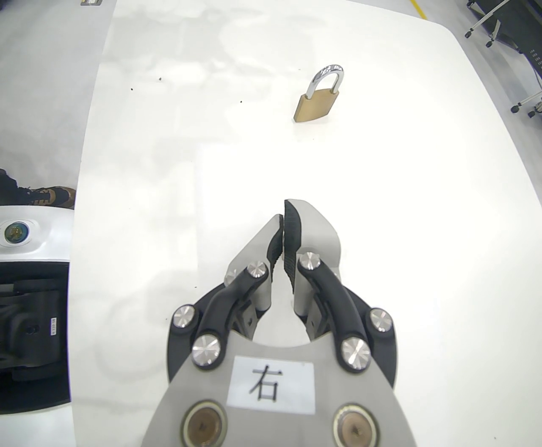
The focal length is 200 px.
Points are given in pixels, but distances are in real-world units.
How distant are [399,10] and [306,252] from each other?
2823mm

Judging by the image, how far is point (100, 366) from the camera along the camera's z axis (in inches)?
5.21

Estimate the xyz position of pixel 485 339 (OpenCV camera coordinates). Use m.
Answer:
(0.213, 0.132, 0.185)

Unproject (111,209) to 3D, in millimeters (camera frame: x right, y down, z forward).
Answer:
(-142, 0, 169)

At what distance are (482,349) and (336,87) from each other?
0.30 metres

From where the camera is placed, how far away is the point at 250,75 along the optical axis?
24.1 centimetres

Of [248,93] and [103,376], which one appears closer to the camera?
[103,376]

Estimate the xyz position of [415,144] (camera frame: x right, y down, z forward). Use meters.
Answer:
(0.176, -0.082, 0.251)

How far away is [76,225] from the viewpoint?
0.16 meters

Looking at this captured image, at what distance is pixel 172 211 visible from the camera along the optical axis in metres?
0.18

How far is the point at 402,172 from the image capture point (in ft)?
0.76

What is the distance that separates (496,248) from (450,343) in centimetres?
13.6

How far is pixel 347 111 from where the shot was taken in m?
0.25

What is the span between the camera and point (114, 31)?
23.2 cm

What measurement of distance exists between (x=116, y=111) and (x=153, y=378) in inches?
9.66

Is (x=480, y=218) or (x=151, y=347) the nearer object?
(x=151, y=347)

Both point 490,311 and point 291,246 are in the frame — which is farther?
point 490,311

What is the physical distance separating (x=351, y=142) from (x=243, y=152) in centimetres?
12.5

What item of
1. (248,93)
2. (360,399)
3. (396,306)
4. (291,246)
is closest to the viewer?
(360,399)

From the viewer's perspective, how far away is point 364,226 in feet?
0.66

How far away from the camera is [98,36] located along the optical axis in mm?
1165

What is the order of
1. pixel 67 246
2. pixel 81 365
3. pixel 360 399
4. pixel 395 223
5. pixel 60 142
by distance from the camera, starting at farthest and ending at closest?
pixel 60 142 > pixel 67 246 > pixel 395 223 > pixel 81 365 > pixel 360 399

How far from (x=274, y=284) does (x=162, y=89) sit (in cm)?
23.5
